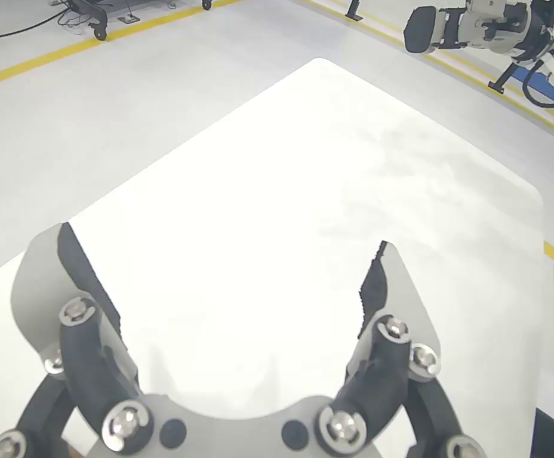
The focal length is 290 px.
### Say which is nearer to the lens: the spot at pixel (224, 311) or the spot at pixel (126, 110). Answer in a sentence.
That would be the spot at pixel (224, 311).

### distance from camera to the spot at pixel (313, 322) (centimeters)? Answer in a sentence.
I'd estimate 33.4 centimetres.

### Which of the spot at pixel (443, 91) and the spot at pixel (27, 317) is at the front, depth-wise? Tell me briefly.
Closer: the spot at pixel (27, 317)

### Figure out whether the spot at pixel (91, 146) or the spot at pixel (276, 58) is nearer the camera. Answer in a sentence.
I'd say the spot at pixel (91, 146).

